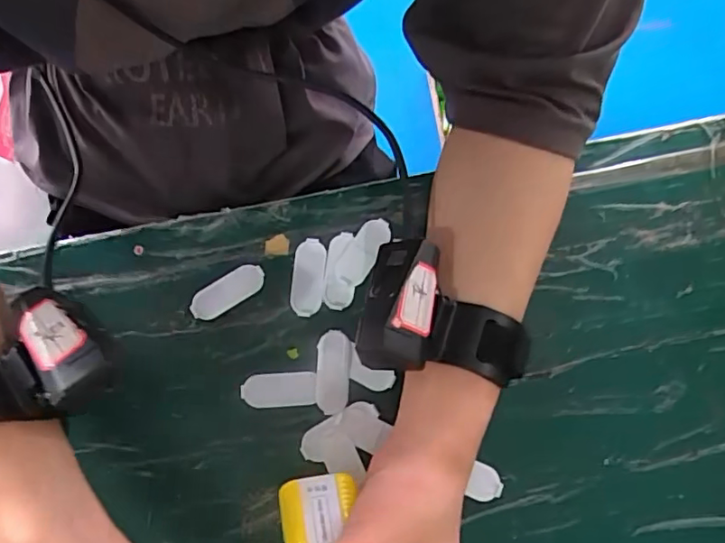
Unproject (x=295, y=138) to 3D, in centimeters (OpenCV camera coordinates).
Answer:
(-5.8, -11.5, 48.8)

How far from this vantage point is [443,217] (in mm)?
340

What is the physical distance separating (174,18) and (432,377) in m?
0.27

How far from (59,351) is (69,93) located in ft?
0.97

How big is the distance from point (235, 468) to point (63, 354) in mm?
138

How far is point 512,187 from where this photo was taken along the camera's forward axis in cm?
32.1

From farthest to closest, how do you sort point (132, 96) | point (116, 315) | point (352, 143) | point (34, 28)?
point (352, 143) → point (132, 96) → point (116, 315) → point (34, 28)

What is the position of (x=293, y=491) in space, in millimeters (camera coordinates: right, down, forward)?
(-36, 116, 295)

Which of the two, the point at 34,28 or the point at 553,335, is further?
the point at 553,335

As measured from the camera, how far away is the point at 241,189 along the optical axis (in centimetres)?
49.4

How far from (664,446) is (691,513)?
0.124 feet

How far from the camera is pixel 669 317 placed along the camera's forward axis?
368 mm

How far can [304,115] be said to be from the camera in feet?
1.57

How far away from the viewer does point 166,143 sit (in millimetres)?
455

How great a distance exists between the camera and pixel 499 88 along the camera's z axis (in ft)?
1.07

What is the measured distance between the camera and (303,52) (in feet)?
1.55

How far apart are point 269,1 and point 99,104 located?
0.18 m

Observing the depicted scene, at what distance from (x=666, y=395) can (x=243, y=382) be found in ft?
0.83

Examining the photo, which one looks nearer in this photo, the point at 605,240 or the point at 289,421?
the point at 289,421

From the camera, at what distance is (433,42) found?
1.124 feet

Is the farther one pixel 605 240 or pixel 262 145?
pixel 262 145

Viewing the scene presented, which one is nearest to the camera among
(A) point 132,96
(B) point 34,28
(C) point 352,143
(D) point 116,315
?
(B) point 34,28

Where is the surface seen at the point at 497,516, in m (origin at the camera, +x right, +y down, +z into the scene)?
(0.077, 0.142, 0.335)
